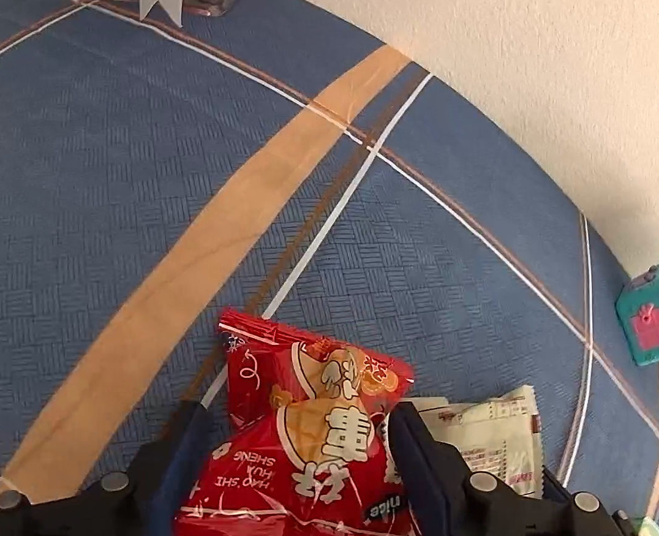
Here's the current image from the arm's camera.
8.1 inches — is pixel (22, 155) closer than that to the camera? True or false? True
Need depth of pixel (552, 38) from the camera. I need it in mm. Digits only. 224
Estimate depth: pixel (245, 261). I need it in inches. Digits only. 5.7
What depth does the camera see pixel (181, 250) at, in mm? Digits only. 135
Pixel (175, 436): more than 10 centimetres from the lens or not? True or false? False
